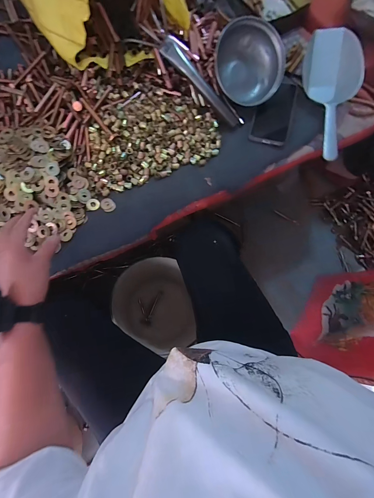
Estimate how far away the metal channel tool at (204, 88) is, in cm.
51.0
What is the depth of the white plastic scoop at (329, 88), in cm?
51.8
